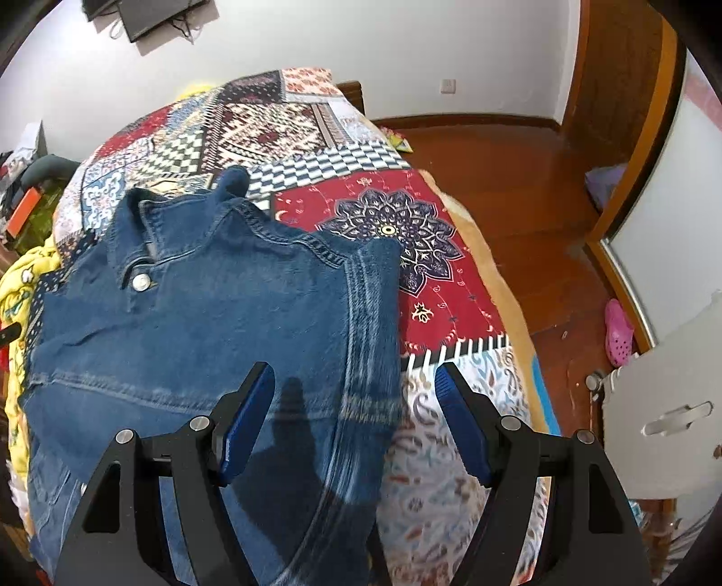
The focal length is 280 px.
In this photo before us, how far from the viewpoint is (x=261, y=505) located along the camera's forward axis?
3.89 inches

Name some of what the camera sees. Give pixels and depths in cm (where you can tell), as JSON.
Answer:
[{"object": "pink shoe", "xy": [617, 331]}, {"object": "patchwork bedspread", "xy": [433, 289], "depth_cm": 17.9}, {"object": "wooden floor", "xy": [519, 180], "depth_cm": 97.3}, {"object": "sleeve", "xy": [375, 293]}, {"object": "white cabinet", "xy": [668, 428]}, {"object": "blue denim jacket", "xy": [203, 316], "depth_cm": 17.8}]

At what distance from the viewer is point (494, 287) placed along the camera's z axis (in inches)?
7.99

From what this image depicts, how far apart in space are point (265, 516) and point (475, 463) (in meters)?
0.099

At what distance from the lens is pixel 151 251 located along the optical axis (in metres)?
0.211

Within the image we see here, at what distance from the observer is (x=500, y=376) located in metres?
0.153

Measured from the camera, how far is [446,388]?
98mm

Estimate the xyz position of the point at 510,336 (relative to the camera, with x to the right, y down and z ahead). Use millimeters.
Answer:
(115, 28, 178)

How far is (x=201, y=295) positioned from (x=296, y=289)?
0.254 ft

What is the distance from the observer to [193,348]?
16.5 centimetres

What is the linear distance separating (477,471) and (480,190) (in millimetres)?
1125

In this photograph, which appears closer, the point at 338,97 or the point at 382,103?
the point at 338,97

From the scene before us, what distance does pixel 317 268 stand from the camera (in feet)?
0.612

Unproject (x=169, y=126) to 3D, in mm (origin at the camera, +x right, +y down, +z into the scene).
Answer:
(-390, -367, 412)

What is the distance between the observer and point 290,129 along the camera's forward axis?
377 millimetres

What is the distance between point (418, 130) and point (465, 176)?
44.6 cm

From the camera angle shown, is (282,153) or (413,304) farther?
(282,153)

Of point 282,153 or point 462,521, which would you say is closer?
point 462,521
